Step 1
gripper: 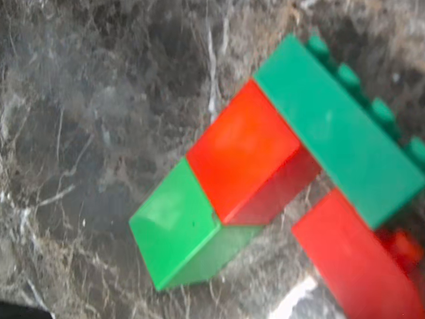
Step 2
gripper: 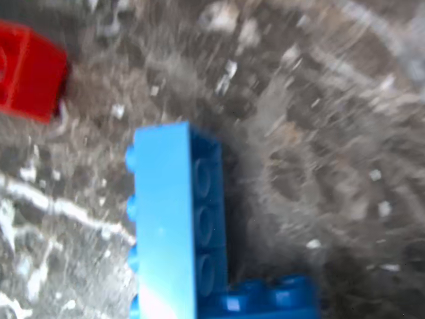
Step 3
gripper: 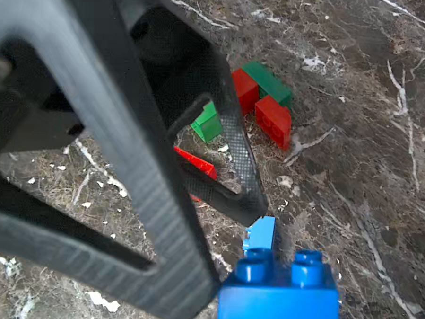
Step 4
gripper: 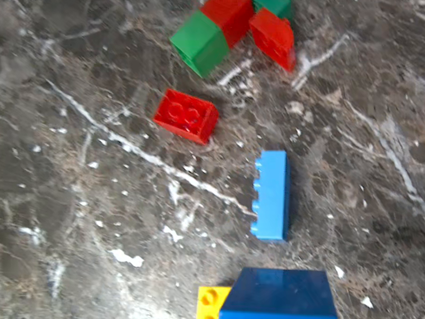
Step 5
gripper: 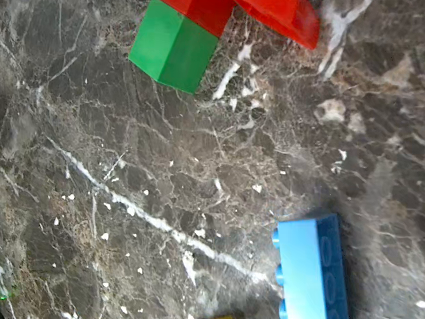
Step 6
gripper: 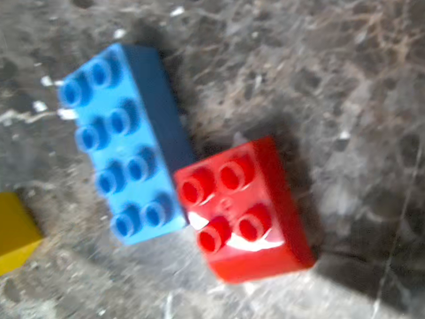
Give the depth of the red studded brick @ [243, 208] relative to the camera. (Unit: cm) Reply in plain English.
The depth is 10 centimeters.
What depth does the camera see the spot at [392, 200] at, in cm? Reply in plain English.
Depth: 9 centimeters.
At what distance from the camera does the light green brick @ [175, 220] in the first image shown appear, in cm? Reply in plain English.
12 centimeters.
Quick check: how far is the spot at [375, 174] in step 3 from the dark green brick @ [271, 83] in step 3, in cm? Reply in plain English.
I get 14 centimeters.
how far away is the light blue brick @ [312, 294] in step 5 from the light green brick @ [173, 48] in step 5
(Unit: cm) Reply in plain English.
roughly 14 centimeters
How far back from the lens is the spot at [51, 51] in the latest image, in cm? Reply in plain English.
Around 16 centimeters.
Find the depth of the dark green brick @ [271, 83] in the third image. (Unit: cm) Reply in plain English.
It's about 34 centimeters away.
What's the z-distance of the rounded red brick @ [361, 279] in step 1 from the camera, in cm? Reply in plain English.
About 8 centimeters.
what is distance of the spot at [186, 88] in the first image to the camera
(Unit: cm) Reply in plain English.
I'd estimate 18 centimeters.
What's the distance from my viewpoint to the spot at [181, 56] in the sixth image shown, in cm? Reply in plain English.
Close to 13 centimeters.
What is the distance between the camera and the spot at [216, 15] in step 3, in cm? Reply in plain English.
46 centimeters.
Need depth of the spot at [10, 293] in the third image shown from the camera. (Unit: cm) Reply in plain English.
31 centimeters.
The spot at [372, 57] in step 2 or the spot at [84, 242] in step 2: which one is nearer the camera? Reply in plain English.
The spot at [372, 57] in step 2 is the nearer one.
